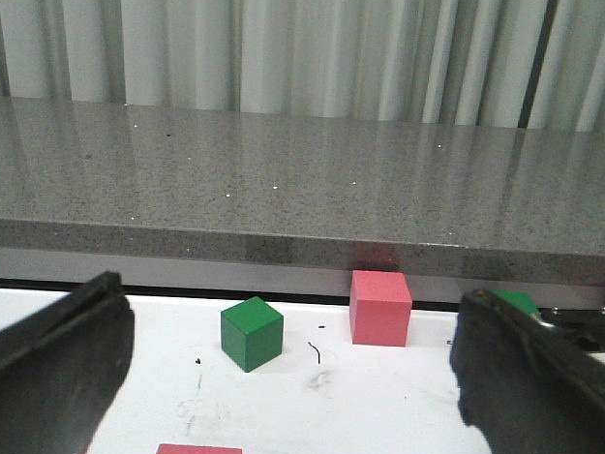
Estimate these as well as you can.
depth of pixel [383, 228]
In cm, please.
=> 59.4 centimeters.
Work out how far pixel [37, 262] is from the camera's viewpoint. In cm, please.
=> 59.5 centimeters.
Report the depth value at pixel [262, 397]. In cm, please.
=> 46.4 centimeters.
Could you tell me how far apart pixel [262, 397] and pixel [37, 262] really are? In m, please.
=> 0.339 meters.
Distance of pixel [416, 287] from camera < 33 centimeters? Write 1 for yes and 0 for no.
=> 0
